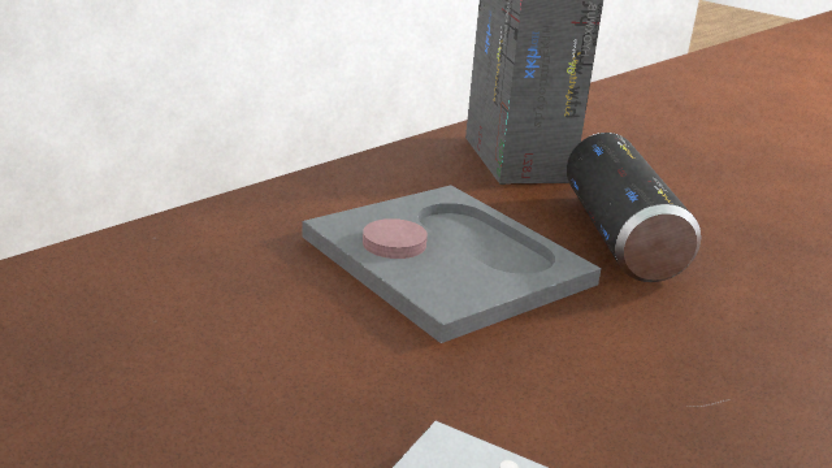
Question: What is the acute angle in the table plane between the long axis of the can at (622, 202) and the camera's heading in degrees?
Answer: 7°

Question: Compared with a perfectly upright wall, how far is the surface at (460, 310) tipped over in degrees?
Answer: 89°

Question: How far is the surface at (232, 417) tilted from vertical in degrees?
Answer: 90°

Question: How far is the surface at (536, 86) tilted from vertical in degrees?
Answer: 0°

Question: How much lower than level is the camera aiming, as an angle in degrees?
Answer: 26°

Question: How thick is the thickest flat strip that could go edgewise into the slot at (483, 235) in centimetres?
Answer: 5 centimetres

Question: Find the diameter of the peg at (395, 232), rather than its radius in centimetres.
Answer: 4 centimetres

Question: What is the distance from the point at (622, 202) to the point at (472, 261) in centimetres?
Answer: 10 centimetres

